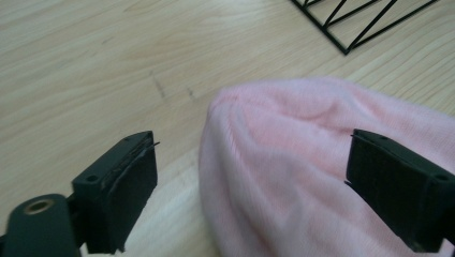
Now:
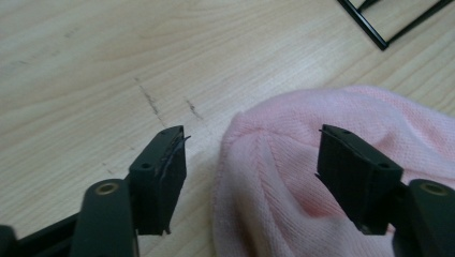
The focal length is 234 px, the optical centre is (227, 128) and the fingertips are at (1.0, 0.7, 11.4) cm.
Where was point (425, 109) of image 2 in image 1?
[370, 91]
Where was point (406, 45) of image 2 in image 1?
[365, 51]
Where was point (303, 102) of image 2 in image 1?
[271, 83]
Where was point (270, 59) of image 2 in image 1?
[254, 60]
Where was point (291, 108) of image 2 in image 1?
[261, 86]
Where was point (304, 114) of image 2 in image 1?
[271, 89]
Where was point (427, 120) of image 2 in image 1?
[370, 97]
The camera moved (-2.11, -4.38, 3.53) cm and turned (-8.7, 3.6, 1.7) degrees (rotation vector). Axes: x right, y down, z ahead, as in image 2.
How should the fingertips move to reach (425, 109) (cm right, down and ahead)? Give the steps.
In image 1: (370, 91)
Lens distortion: small
With the camera's turn undone = (370, 91) rotated by (8.7, -3.6, -1.7) degrees = (354, 51)
Disparity in x = 354 - 425 = -71 px
Pixels from centre = 354 - 227 = 127 px
Depth = (focal length * move right - pixels from centre * move ahead) / disparity = (234 * (-2.11) - 127 * 3.53) / (-71) = (-493.74 - 448.31) / (-71) = -942.05 / (-71) = 13.3 cm
Right of the camera = (x - centre x) * depth / focal length = (425 - 227) * 13.3 / 234 = 11.3 cm
Down from the camera = (y - centre y) * depth / focal length = (109 - 128) * 13.3 / 234 = -1.1 cm
Offset = (right, down, depth) - fingertips = (11.3, -1.1, 13.3) - (1.0, 0.7, 11.4) = (10.3, -1.8, 1.9) cm
If I closed now, would that point be between the fingertips? no
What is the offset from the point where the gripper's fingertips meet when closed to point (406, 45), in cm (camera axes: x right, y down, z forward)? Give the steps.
In image 1: (365, 51)
Lens distortion: small
With the camera's turn undone = (365, 51) rotated by (8.7, -3.6, -1.7) degrees = (351, 9)
Disparity in x = 351 - 406 = -55 px
Pixels from centre = 351 - 227 = 124 px
Depth = (focal length * move right - pixels from centre * move ahead) / disparity = (234 * (-2.11) - 124 * 3.53) / (-55) = (-493.74 - 437.72) / (-55) = -931.46 / (-55) = 16.9 cm
Right of the camera = (x - centre x) * depth / focal length = (406 - 227) * 16.9 / 234 = 12.9 cm
Down from the camera = (y - centre y) * depth / focal length = (45 - 128) * 16.9 / 234 = -6.0 cm
Offset = (right, down, depth) - fingertips = (12.9, -6.0, 16.9) - (1.0, 0.7, 11.4) = (11.9, -6.7, 5.5) cm
If I closed now, would that point be between the fingertips? no
